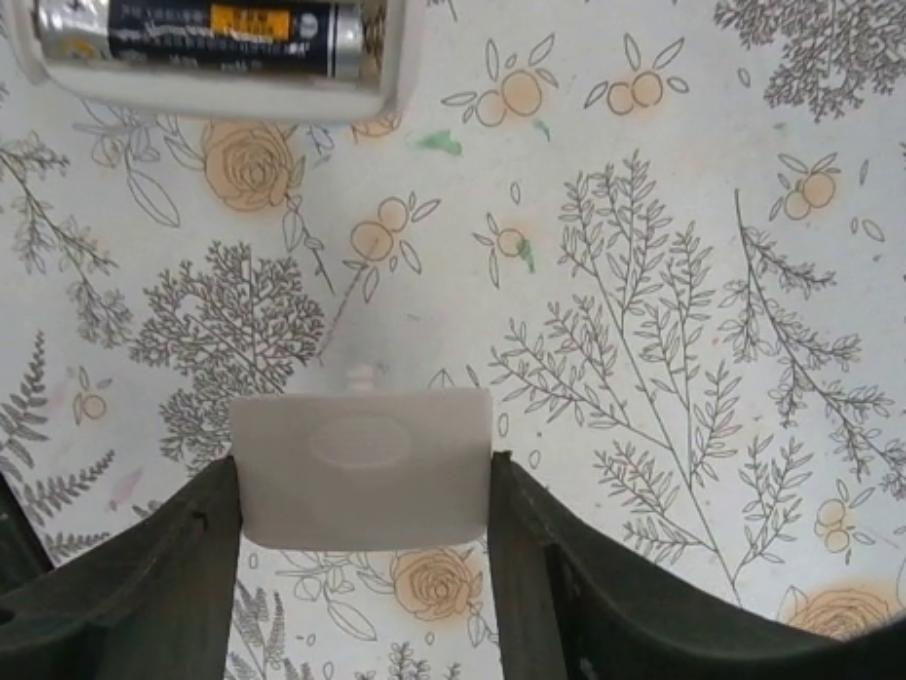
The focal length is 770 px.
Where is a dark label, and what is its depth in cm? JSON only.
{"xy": [154, 28], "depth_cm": 9.6}
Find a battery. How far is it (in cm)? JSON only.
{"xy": [86, 24], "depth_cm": 9.7}
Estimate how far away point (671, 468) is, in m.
0.25
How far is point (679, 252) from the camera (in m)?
0.23
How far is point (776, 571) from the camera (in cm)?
25.5
